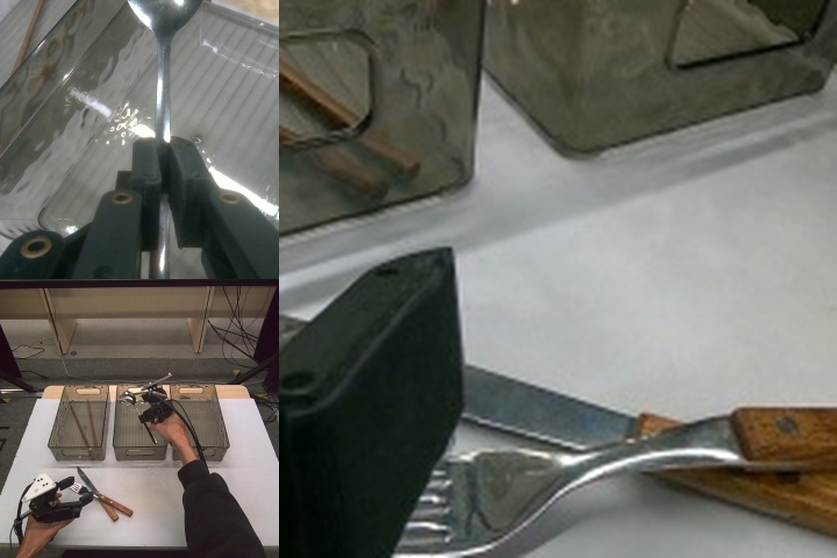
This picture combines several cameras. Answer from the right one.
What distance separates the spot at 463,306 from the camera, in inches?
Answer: 7.7 inches.
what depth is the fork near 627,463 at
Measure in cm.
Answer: 15.4 centimetres.
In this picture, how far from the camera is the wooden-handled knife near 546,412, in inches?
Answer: 6.7 inches.
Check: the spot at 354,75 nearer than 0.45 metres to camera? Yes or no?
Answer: Yes.
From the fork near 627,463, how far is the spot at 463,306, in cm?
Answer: 6.7 centimetres.
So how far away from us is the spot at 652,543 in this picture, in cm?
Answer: 15.4 centimetres.
